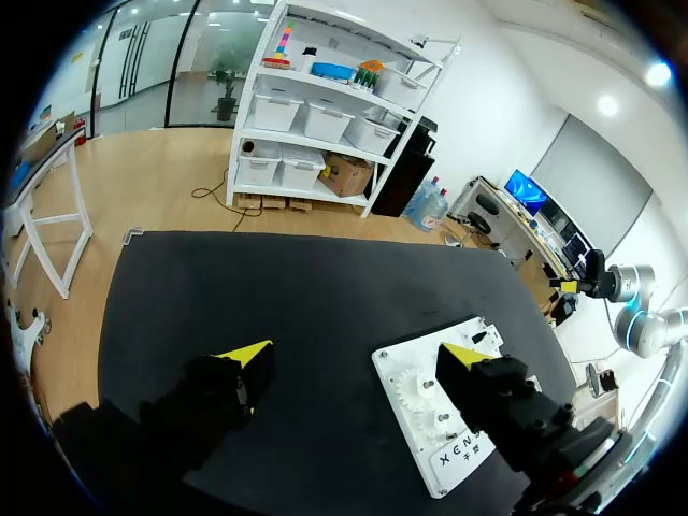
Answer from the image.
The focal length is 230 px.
How far away from the viewer does the spot at pixel <194, 229> sit? Use cm. Number only. Answer: 110.0
How far away from the viewer does the spot at pixel <397, 170> sit? Use cm. Number only. Answer: 168.4
How far away from the viewer does the spot at pixel <503, 162> sit? Use cm. Number only. Answer: 221.6
How far away from the viewer does the spot at pixel <528, 220> sit? Use cm. Number only. Answer: 212.7
How far away from the viewer does the spot at pixel <344, 77> sit? Use cm. Number only. Answer: 102.9
How far away from the viewer does the spot at pixel <291, 411> sit? Use cm. Number only. Answer: 20.1
